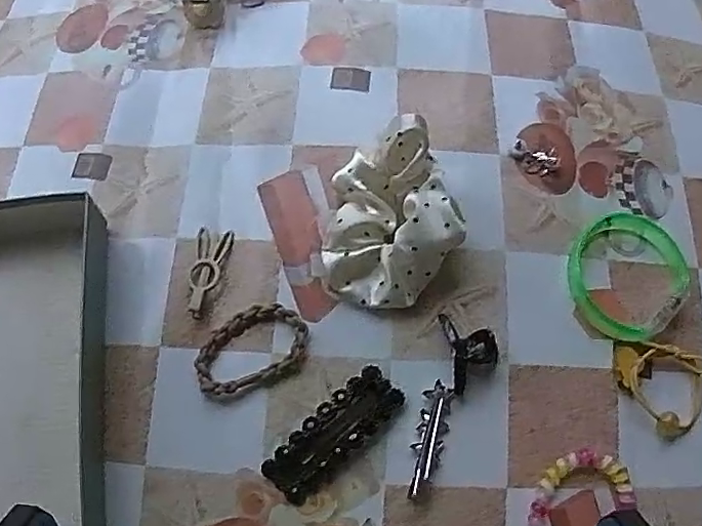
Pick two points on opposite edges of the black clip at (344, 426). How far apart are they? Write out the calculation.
Actual span ≈ 8.0 cm
Edges: (277, 489), (391, 383)
Apparent span = √((391 - 277)² + (489 - 383)²) = 156 px
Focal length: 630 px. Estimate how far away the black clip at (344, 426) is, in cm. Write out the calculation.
Depth = focal length × actual span / apparent span = 630 × 8.0 / 156 = 32.3 cm
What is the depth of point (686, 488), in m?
0.306
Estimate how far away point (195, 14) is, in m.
0.412
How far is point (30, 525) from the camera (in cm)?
10.2
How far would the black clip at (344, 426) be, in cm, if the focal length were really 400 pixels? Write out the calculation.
Depth = focal length × actual span / apparent span = 400 × 8.0 / 156 = 20.5 cm
